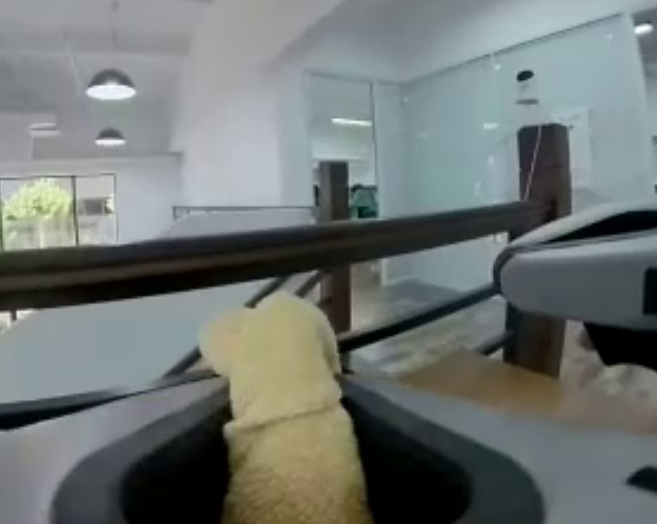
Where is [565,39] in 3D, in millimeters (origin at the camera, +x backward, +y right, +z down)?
(-2346, 2014, -1733)

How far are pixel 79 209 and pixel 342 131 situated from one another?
4367mm

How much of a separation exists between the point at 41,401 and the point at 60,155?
5.94 meters

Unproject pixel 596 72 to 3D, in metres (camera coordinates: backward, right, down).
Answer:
(-2.247, 2.148, -1.382)

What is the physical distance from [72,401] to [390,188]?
152.36 inches

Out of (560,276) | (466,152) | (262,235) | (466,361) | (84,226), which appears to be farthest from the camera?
(84,226)

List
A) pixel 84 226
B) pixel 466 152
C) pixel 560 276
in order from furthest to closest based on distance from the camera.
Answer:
pixel 84 226 > pixel 466 152 > pixel 560 276

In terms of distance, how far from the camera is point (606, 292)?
0.13 m

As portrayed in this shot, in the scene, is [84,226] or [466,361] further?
[84,226]

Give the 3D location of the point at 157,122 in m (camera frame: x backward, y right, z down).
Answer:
(-5.374, -2.925, -2.369)

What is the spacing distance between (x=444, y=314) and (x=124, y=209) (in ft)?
19.21

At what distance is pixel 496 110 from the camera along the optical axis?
9.988 feet

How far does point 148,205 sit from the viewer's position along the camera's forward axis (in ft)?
18.20

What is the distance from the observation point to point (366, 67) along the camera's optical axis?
356.7 cm

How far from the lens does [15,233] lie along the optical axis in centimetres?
433.7

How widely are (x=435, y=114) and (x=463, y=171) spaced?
725mm

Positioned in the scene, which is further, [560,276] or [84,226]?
[84,226]

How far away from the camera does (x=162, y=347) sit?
6.137 feet

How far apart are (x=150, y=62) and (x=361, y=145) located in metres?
3.43

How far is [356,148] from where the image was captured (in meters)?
3.91

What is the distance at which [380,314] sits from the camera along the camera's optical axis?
10.733ft

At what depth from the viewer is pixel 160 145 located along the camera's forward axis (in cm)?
548.6

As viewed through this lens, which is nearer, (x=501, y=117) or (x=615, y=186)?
(x=615, y=186)
